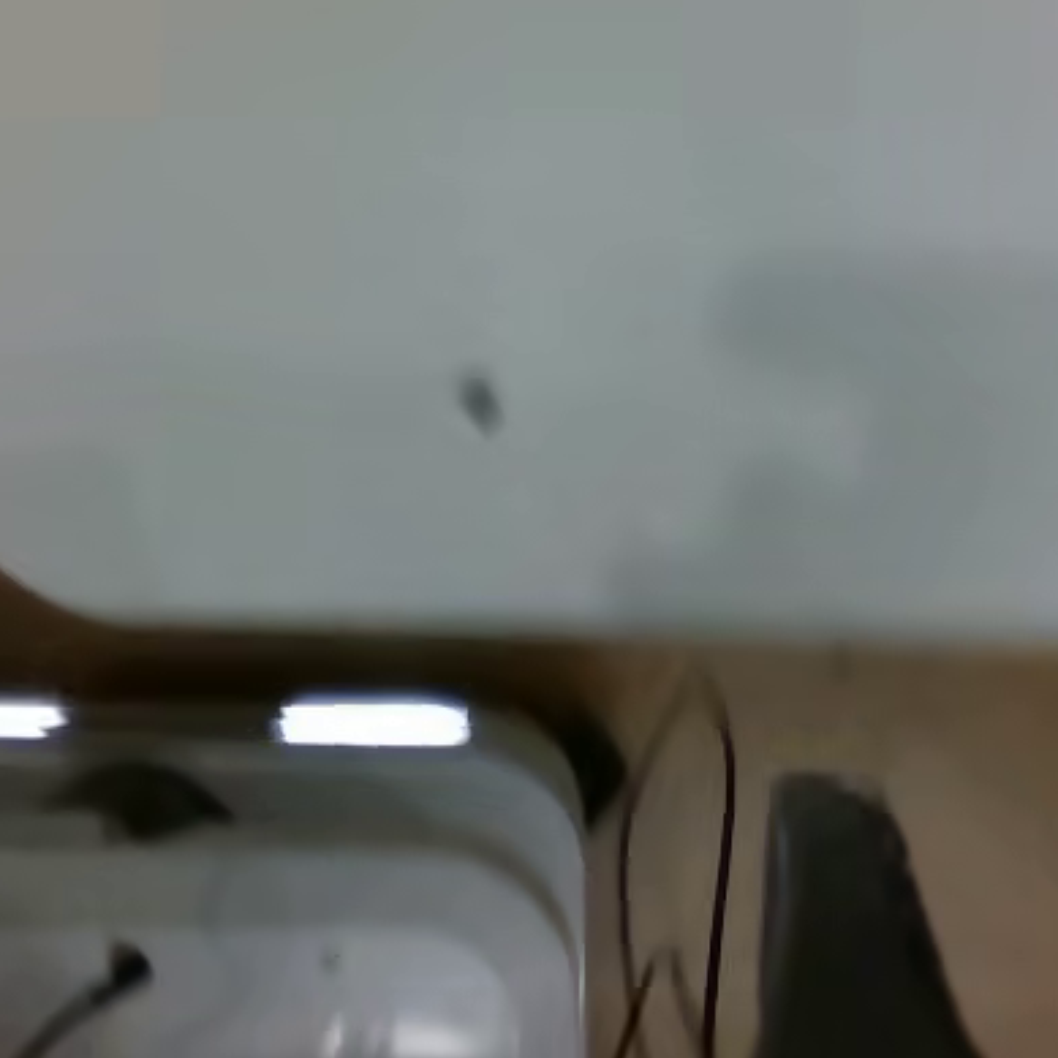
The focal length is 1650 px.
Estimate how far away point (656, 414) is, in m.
0.435
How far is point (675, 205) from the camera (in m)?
0.431
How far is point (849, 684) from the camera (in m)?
0.582
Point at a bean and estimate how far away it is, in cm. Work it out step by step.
Location: (477, 403)
Edge pixels: (464, 370), (494, 431)
Apparent size = √((494 - 464)² + (431 - 370)²) = 68 px
True size ≈ 1.8 cm
Distance from the camera = focal length · true size / apparent size = 1650 · 1.8 / 68 = 43.7 cm
